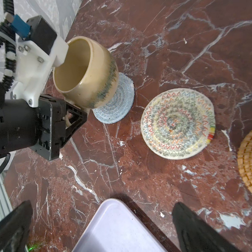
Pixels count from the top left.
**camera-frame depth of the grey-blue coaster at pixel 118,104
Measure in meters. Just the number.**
0.296

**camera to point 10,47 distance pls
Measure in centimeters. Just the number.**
12.9

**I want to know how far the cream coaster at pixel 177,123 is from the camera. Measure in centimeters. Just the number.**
23.9

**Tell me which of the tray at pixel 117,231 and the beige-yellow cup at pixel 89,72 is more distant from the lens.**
tray

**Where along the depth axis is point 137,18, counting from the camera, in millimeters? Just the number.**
337

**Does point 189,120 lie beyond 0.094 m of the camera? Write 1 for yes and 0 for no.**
1

